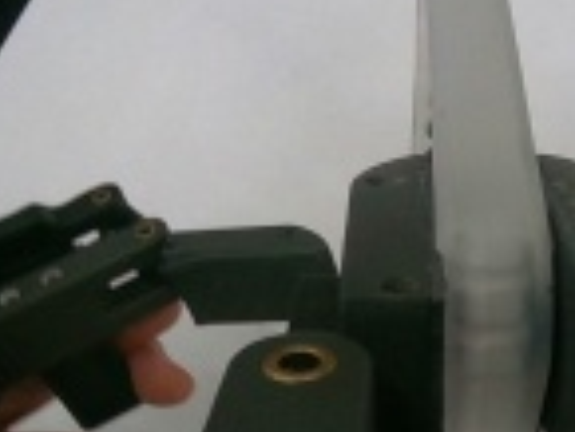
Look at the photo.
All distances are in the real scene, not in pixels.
(1) What is the distance between point column 184, row 279 and point column 390, row 319, measured point to point?
Solution: Approximately 5.0 inches
(2) Point column 390, row 319 further away than point column 184, row 279? (Y/N)
Solution: N
(3) Need depth of point column 5, row 235 from the camera.
Solution: Approximately 8.3 inches
(4) Give the depth of point column 438, row 247 relative to the camera.
Solution: Approximately 3.4 inches
(5) Camera-to-point column 156, row 204 range?
Solution: Approximately 14.6 inches
(6) What's the depth of point column 33, row 303 in this frame?
Solution: Approximately 7.7 inches
